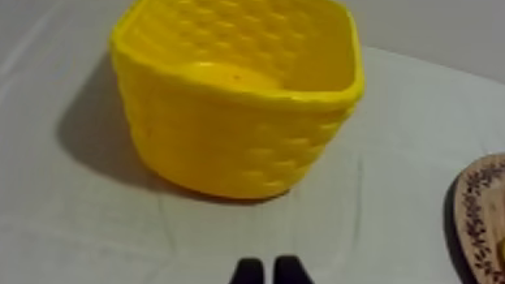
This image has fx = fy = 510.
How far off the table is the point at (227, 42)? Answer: 34 mm.
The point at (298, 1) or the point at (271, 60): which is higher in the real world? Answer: The point at (298, 1).
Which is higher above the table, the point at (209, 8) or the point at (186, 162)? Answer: The point at (209, 8).
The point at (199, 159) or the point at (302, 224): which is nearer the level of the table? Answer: The point at (302, 224).
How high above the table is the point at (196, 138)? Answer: 67 mm.
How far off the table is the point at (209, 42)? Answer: 33 mm.
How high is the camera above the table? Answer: 283 mm.
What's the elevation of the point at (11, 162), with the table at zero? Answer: 0 mm.
